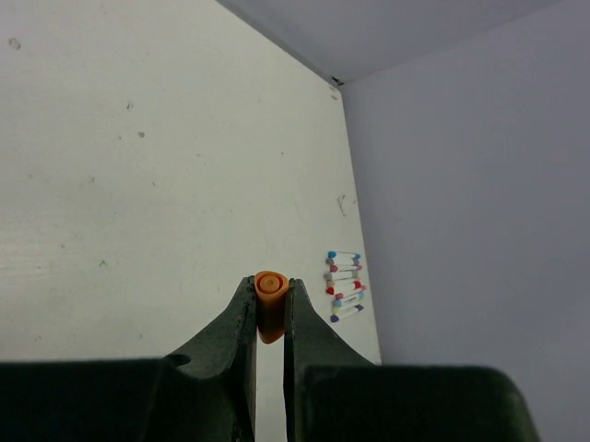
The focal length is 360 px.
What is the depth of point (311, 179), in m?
0.617
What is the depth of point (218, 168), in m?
0.419
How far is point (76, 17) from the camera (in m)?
0.295
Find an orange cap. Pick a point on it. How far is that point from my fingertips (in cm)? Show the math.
Where the fingertips would meet: pixel (280, 283), depth: about 14.8 cm
Orange cap: pixel (271, 285), depth: about 12.5 cm
Ahead = object depth - fingertip depth = 12.5 - 14.8 = -2.3 cm
Right of the fingertips: about -0.2 cm
Down from the fingertips: about -0.3 cm
Total distance = sqrt(ahead^2 + right^2 + down^2) = sqrt((-2.3)^2 + (-0.2)^2 + (-0.3)^2) = 2.3 cm
